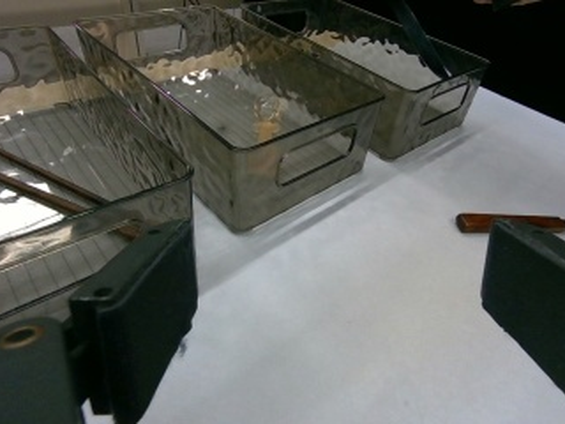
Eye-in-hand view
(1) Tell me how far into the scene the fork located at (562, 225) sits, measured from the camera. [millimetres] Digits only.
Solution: 317
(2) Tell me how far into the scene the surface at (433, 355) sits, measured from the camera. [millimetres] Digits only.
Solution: 227
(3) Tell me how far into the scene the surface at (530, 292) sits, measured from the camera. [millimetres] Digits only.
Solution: 79
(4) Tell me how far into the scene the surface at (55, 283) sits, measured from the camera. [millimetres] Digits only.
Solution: 243
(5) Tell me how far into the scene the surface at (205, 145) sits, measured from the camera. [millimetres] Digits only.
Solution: 266
